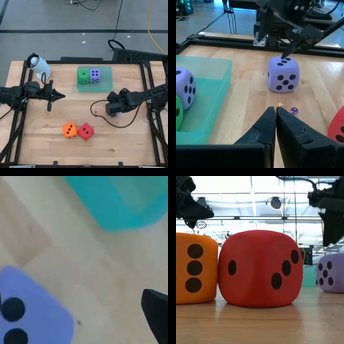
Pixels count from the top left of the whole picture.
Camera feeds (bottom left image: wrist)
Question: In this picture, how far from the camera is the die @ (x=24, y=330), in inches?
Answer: approx. 5.3 inches

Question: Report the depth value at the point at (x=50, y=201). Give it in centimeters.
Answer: approx. 23.5 centimeters

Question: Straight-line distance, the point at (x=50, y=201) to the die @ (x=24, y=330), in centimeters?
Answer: approx. 15.7 centimeters

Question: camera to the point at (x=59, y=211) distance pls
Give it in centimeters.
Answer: approx. 23.8 centimeters

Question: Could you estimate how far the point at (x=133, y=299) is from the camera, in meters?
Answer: approx. 0.264 meters

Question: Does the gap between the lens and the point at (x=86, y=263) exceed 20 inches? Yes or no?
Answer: no

